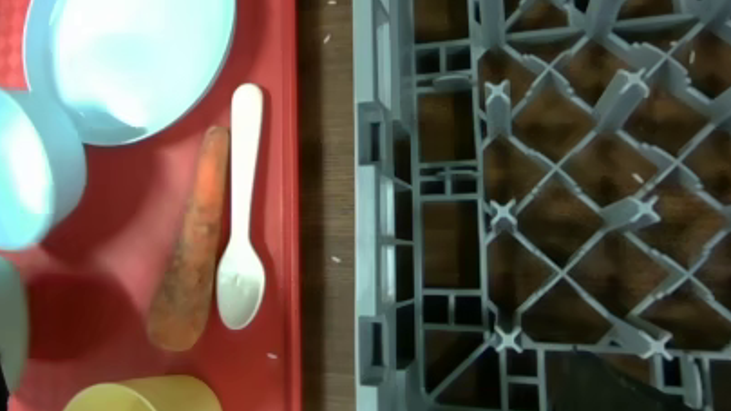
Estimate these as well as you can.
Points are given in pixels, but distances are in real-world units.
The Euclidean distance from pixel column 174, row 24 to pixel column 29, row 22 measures 5 in.
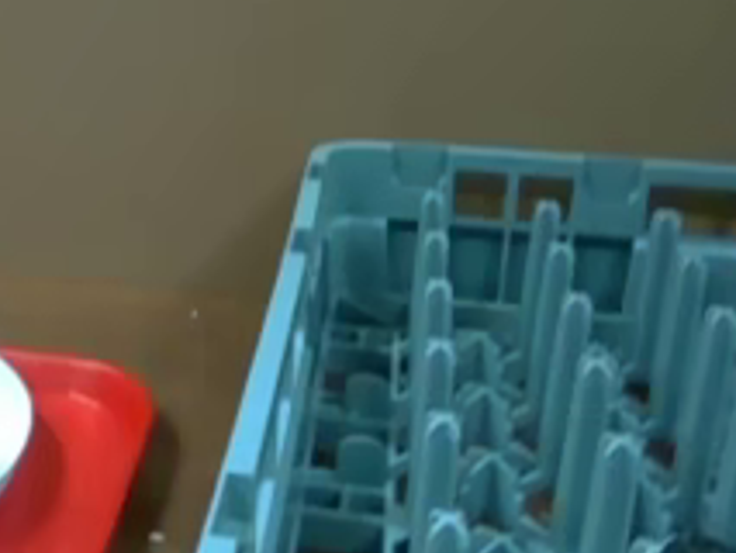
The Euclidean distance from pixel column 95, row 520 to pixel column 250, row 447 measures 6 in.
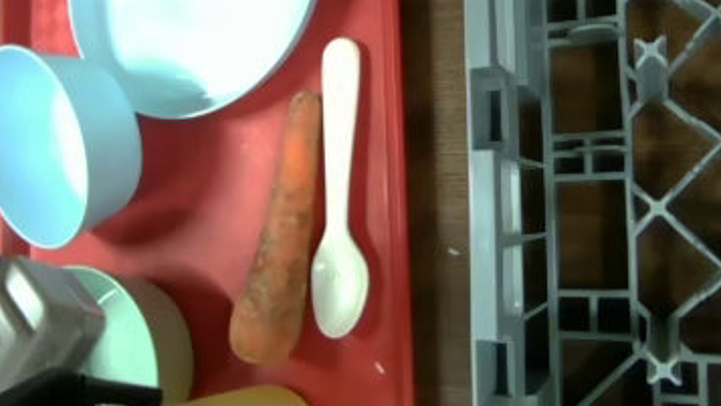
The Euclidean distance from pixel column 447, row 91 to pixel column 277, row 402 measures 7 in.
